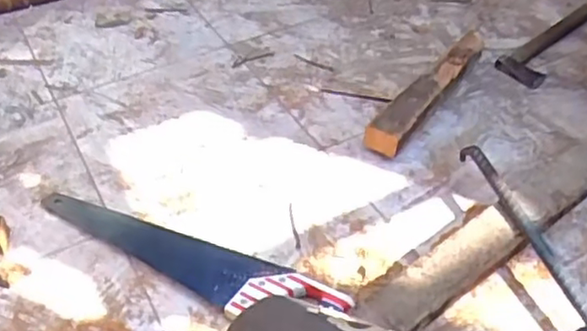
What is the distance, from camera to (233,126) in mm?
1238

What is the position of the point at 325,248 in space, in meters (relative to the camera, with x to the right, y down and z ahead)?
(0.049, 0.131, 1.026)

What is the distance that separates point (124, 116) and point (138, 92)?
8.5 cm

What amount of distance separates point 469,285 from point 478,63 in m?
0.57

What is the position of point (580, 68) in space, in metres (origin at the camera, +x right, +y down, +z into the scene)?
(0.580, -0.197, 1.346)

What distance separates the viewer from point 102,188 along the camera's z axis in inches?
44.80

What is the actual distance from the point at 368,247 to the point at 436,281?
13.3 centimetres

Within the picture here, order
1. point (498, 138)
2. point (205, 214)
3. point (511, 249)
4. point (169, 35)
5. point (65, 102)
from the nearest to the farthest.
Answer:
1. point (511, 249)
2. point (205, 214)
3. point (498, 138)
4. point (65, 102)
5. point (169, 35)

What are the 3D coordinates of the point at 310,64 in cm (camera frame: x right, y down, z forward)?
(3.6, -21.8, 139.4)

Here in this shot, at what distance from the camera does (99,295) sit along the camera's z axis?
3.141 ft

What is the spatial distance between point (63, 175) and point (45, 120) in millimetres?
184

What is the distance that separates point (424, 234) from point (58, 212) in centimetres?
61.2

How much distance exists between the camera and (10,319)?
0.93m

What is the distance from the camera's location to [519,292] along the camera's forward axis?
96.7 centimetres

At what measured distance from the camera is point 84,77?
1.40m

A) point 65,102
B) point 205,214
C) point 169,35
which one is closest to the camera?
point 205,214

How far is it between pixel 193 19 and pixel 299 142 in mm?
508

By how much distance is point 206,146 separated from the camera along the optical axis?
120.1cm

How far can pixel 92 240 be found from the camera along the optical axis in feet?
3.38

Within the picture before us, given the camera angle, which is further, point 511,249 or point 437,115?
point 437,115

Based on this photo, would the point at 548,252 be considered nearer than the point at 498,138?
Yes

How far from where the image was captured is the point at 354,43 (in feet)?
4.72

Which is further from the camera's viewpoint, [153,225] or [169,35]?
[169,35]
